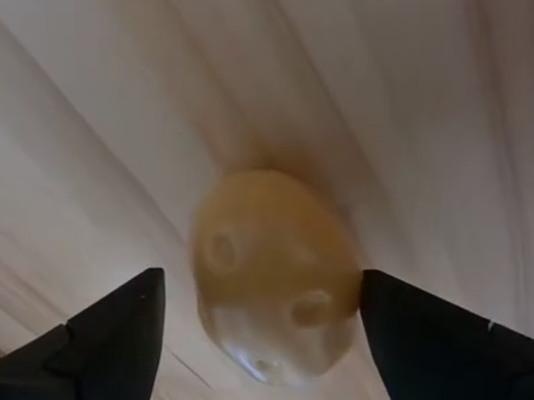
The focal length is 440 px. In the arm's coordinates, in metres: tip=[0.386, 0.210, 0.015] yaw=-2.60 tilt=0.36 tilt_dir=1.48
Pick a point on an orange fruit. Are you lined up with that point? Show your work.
Orange fruit: pixel (273, 274)
Where the gripper would land: (268, 293)
Offset right in the picture: about 0.002 m
Offset up in the picture: about 0.014 m
Picture right, in the arm's axes = (cos(yaw), sin(yaw)) = (cos(-2.60), sin(-2.60)) = (-0.857, -0.516)
Picture up, in the arm's axes = (-sin(yaw), cos(yaw)) = (0.516, -0.857)
Move = offset right * picture right + offset up * picture up = 0.002 * (-0.857, -0.516) + 0.014 * (0.516, -0.857) = (0.006, -0.013) m
Goal = tip + move = (0.386, 0.210) + (0.006, -0.013) = (0.392, 0.197) m
Length of the move = sqrt(0.006^2 + (-0.013)^2) = 0.014 m
Lined up (within 0.02 m)? 0.014 < 0.02, so yes
